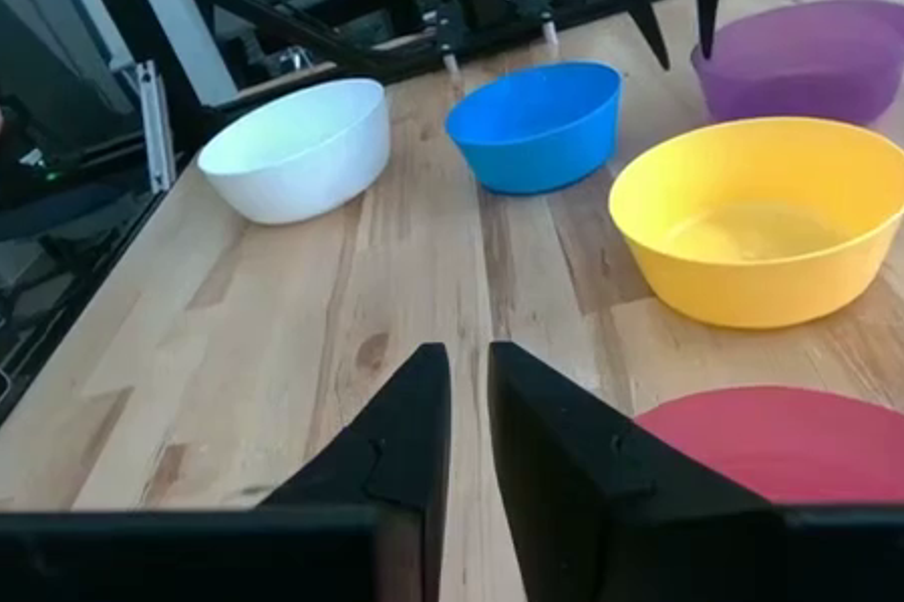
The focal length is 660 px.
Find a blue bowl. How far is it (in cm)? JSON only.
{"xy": [550, 109], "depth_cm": 48.0}
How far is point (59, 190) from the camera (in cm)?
81.3
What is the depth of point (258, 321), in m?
0.414
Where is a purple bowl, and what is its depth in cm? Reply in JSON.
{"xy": [854, 43], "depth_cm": 41.1}
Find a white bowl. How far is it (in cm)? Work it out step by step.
Position in the image: (290, 162)
Edges: (222, 195), (388, 112)
Span in pixels = sqrt((388 - 222)**2 + (195 - 112)**2) = 186 px
True span ~ 14.4 cm
Distance from the camera = focal length * true span / span in pixels = 660 * 14.4 / 186 = 51.1 cm
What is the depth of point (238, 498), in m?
0.298
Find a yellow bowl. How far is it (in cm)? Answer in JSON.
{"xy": [760, 204], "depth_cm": 34.0}
